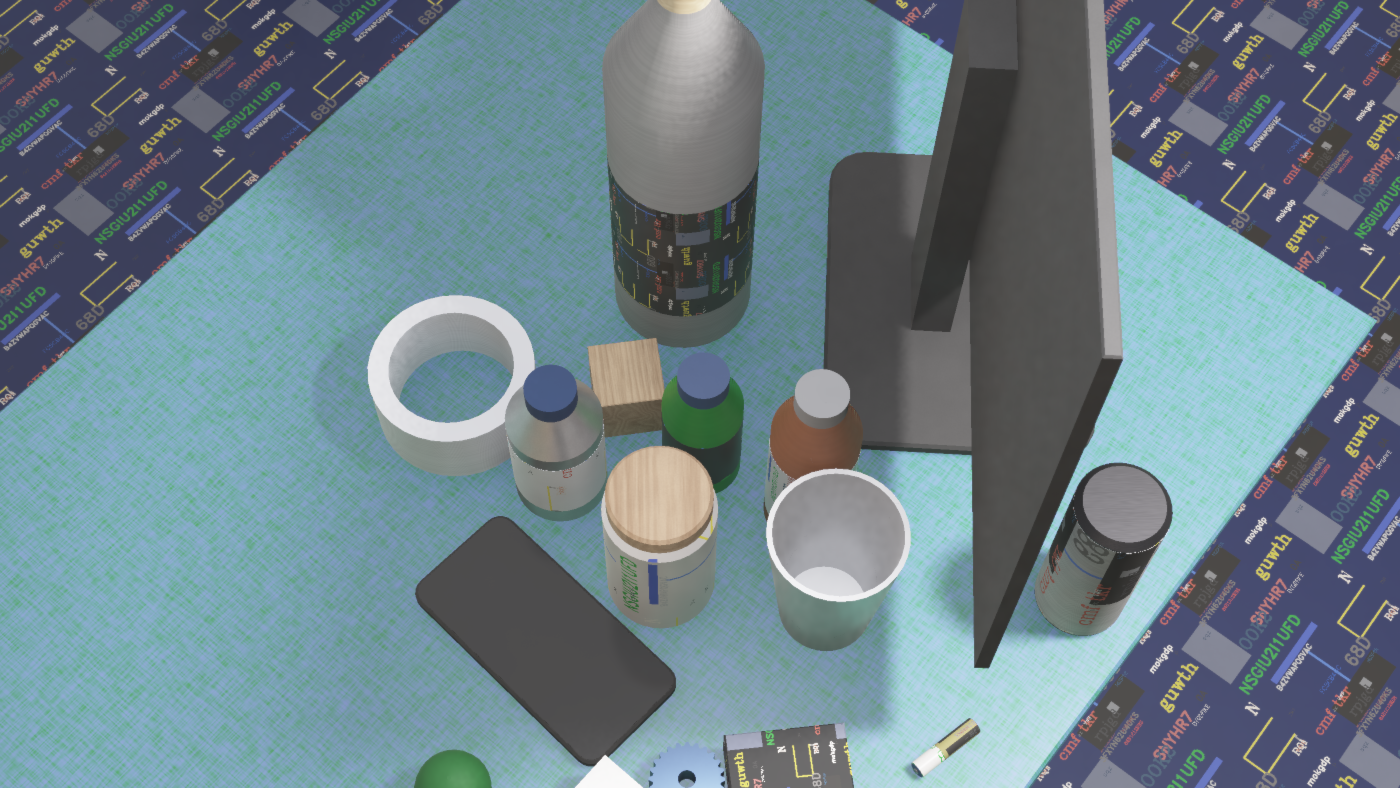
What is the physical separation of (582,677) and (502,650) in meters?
0.050

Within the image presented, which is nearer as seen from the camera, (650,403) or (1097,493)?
(1097,493)

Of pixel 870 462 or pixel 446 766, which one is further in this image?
pixel 870 462

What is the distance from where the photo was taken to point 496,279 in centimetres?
122.3

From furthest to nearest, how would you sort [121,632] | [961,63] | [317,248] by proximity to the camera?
[317,248] > [121,632] > [961,63]

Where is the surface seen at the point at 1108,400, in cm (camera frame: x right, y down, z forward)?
(25.8, 0.4, 118.6)

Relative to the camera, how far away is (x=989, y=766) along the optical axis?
107.5 cm

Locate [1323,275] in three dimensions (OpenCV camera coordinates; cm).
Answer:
(72.8, -13.8, 219.5)

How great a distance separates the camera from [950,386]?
1178 millimetres

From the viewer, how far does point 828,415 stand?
101.0cm

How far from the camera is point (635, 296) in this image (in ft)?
3.823

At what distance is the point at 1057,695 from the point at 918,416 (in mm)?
192

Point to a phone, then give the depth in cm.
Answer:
[546,640], 109.9 cm

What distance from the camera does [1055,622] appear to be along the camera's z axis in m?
1.105

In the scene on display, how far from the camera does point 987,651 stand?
987 millimetres

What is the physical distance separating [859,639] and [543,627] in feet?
0.611

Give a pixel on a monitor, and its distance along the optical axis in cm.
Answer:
(1026, 279), 90.0 cm

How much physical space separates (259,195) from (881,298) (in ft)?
1.373

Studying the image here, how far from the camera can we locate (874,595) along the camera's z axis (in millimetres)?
1010
